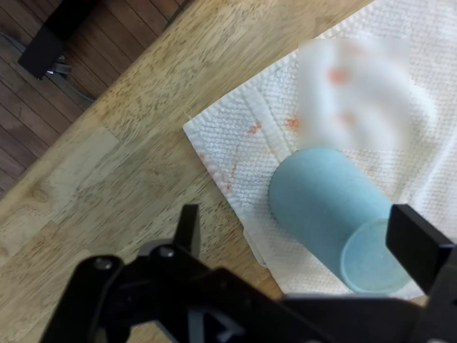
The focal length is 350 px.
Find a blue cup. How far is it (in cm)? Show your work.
Position in the image: (330, 207)
Endpoints: (314, 255), (376, 187)
Apparent span = sqrt((376 - 314)^2 + (255 - 187)^2) = 92 px
Actual span ≈ 6.5 cm
Depth = focal length * actual span / apparent span = 350 * 6.5 / 92 = 24.7 cm
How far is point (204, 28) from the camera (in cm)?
29.0
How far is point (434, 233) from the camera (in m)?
0.128
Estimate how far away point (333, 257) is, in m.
0.221
